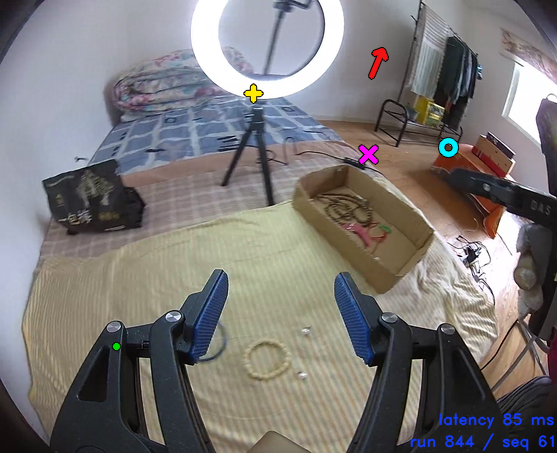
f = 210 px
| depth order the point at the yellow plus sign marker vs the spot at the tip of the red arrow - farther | The spot at the tip of the red arrow. |
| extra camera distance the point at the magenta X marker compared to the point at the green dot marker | 1.37 m. |
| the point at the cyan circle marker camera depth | 1.22 m. |
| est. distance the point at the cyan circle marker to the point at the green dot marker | 1.90 m. |
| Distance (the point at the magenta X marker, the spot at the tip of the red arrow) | 1.19 m. |
